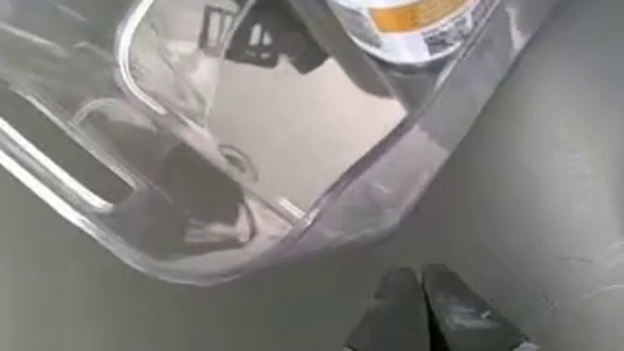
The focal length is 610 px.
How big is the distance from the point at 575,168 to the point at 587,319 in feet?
0.162

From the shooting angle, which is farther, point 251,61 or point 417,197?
point 251,61

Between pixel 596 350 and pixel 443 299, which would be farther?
pixel 596 350

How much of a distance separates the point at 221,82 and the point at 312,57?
1.54 inches

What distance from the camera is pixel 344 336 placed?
0.706ft

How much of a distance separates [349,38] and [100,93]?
0.112 m

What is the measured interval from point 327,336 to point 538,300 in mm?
74

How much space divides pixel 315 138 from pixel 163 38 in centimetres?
8.4

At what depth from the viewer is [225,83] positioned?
250 mm

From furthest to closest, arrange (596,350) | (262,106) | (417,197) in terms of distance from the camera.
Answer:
1. (262,106)
2. (417,197)
3. (596,350)

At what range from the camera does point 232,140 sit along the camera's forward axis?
24.4 cm

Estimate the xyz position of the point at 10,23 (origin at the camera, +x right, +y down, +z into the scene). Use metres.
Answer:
(-0.140, -0.071, 0.295)

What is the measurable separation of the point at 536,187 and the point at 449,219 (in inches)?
1.22

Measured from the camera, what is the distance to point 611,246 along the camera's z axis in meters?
0.191

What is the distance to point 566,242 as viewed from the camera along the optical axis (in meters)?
0.196

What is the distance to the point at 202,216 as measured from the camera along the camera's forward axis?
0.797 feet

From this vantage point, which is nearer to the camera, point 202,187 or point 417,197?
point 417,197

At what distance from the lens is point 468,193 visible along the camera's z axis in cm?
21.0

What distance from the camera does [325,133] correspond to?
0.232 metres

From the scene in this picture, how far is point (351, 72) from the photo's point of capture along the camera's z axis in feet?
0.762

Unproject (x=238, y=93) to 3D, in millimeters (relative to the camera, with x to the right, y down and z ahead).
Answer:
(-29, -33, 247)

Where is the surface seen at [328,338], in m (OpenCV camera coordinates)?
(0.006, 0.058, 0.217)

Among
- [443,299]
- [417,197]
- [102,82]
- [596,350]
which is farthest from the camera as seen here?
[102,82]
